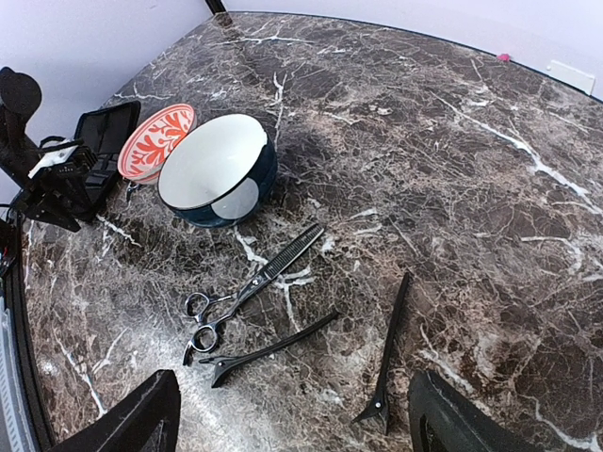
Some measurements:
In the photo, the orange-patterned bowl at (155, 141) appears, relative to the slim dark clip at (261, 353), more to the left.
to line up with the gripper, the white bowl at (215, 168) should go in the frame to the right.
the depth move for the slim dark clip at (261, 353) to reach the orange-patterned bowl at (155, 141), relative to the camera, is farther
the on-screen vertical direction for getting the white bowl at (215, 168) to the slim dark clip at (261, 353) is down
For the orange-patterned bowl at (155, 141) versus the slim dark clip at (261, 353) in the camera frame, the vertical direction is up.
